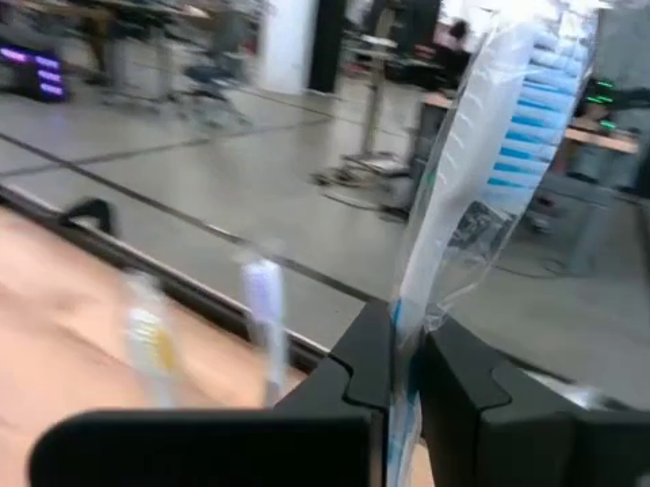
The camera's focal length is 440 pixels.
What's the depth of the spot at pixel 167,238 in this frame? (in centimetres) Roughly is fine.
243 centimetres
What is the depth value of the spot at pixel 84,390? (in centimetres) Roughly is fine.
38 centimetres
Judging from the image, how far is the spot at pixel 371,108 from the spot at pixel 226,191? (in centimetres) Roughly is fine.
138 centimetres
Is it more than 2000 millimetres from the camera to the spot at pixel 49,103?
yes
